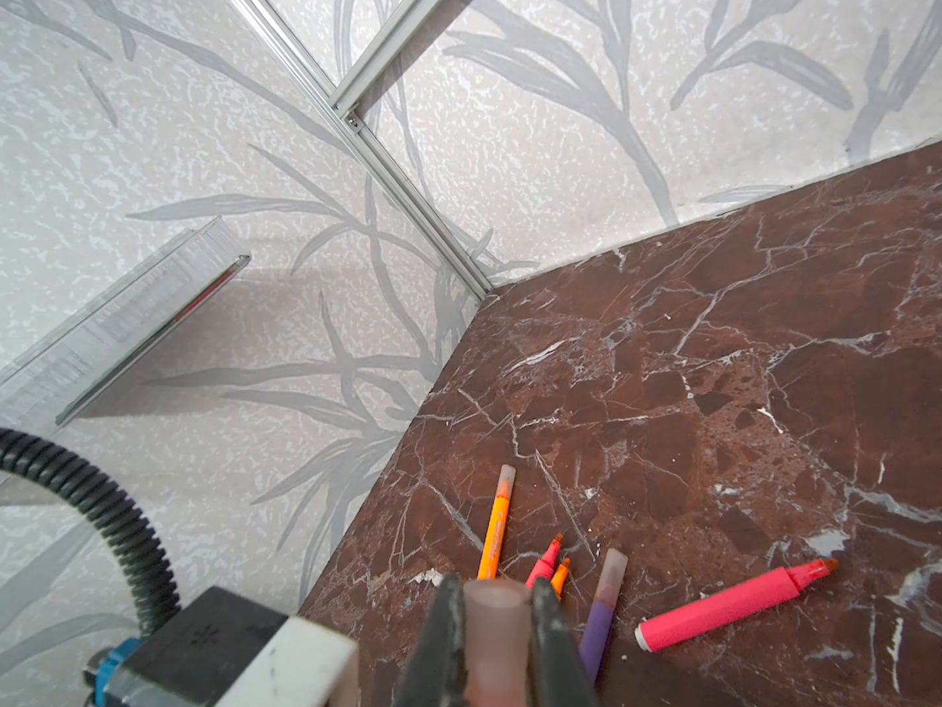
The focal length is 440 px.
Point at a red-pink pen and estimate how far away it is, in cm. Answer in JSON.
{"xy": [783, 582], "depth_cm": 25.3}
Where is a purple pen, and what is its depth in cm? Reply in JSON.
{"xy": [595, 637], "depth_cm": 29.9}
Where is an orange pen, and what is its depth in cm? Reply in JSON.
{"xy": [494, 535], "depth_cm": 41.7}
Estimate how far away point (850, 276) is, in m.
0.37
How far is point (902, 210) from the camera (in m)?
0.38
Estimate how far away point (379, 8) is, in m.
0.59
